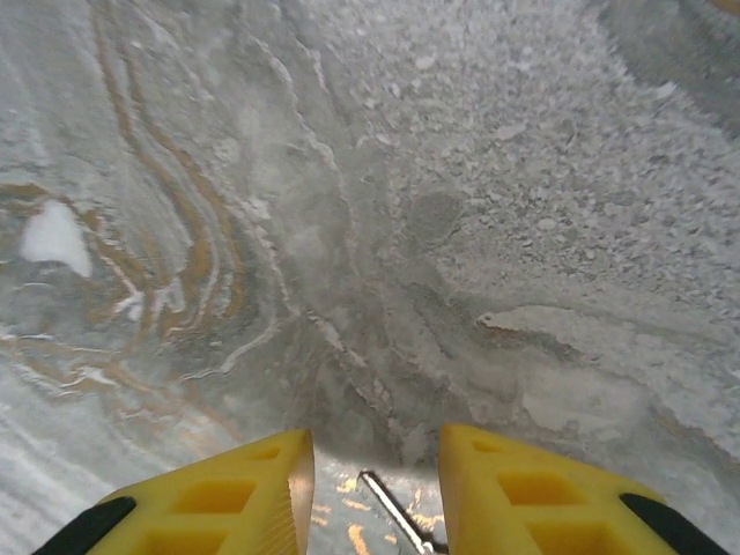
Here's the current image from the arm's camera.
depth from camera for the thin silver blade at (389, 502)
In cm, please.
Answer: 10.7 cm
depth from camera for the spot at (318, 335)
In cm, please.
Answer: 10.6 cm
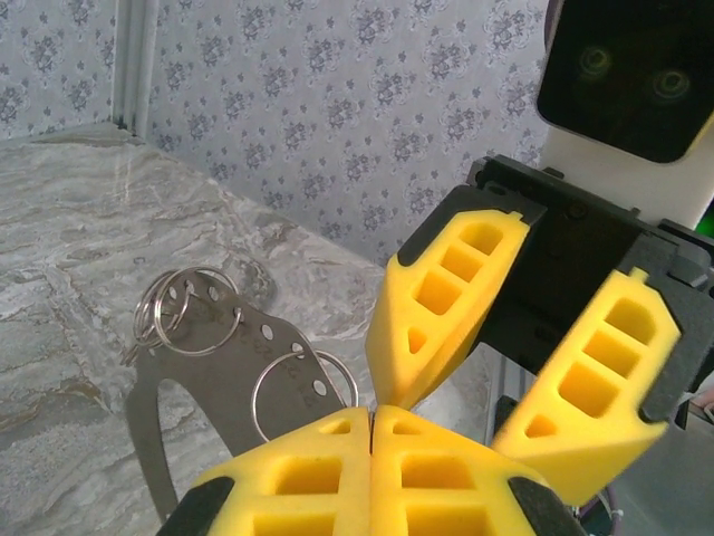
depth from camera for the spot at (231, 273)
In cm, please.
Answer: 53.9 cm
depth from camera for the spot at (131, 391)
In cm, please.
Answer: 34.2 cm
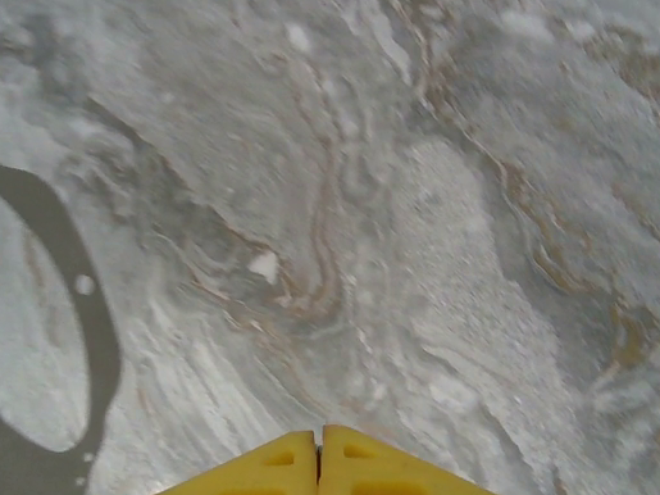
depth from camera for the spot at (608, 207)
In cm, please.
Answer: 26.1 cm
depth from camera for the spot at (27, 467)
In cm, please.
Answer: 31.4 cm
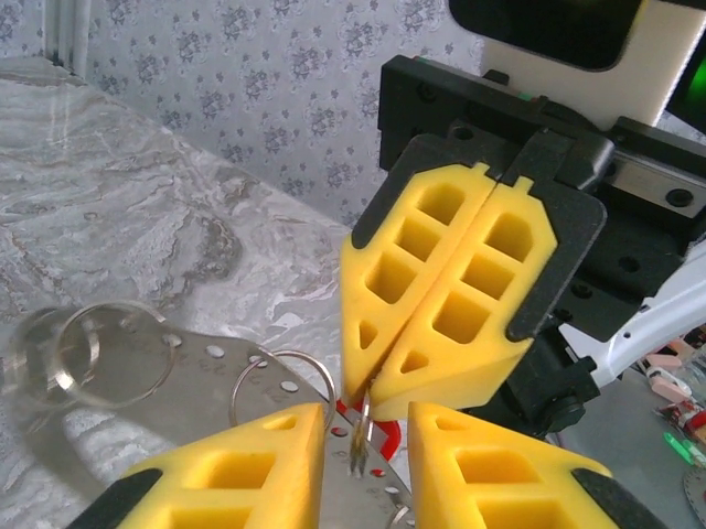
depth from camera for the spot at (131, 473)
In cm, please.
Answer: 6.5 cm
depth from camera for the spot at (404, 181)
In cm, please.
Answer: 11.3 cm
